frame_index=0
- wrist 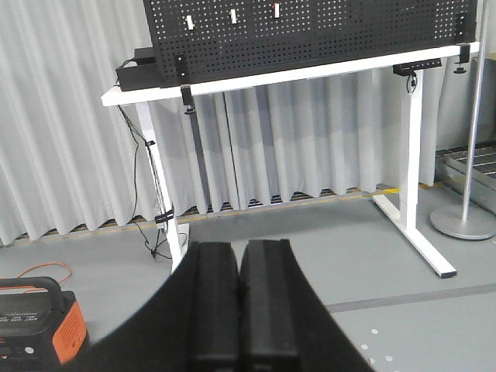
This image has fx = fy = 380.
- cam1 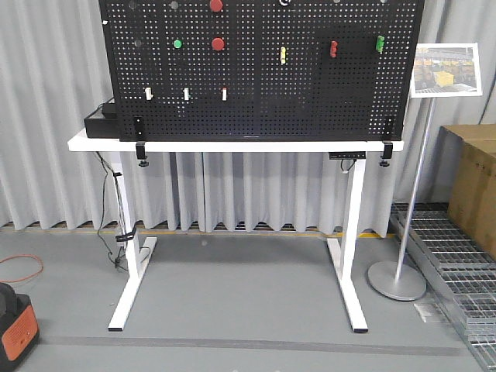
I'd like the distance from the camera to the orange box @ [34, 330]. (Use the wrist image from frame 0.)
~4 feet.

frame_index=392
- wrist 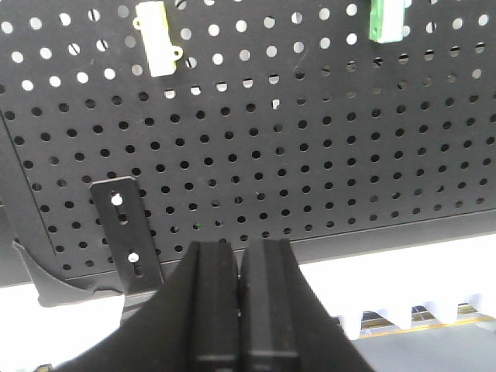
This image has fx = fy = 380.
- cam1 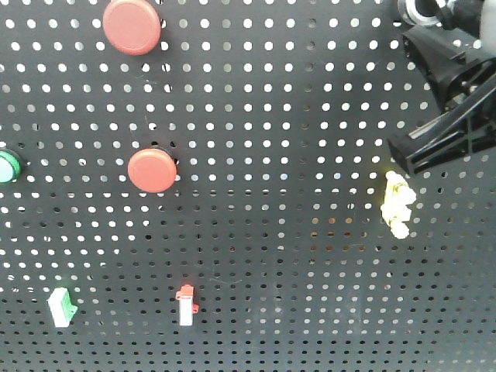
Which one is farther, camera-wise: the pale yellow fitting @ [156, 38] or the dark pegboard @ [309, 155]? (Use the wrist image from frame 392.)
The dark pegboard.

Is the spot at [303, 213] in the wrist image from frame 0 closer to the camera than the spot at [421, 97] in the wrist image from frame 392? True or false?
False.

